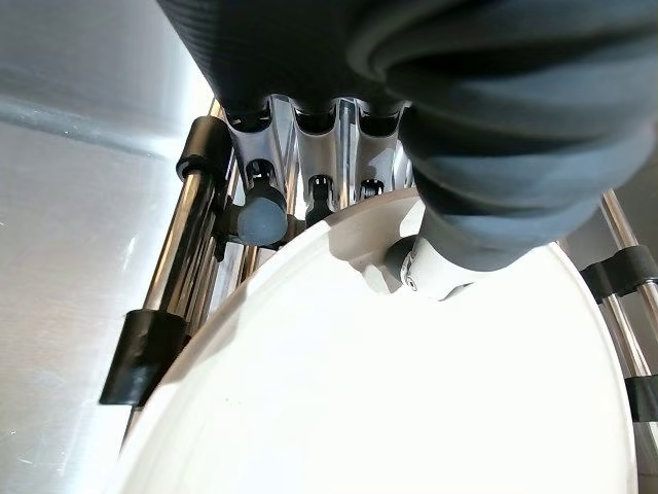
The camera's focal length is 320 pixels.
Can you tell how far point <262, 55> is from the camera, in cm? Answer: 6.7
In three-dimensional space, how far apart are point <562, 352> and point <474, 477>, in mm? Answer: 70
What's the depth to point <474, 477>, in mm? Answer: 130
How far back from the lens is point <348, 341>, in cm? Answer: 11.9
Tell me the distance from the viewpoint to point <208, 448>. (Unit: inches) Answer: 3.9
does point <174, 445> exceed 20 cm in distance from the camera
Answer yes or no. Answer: no
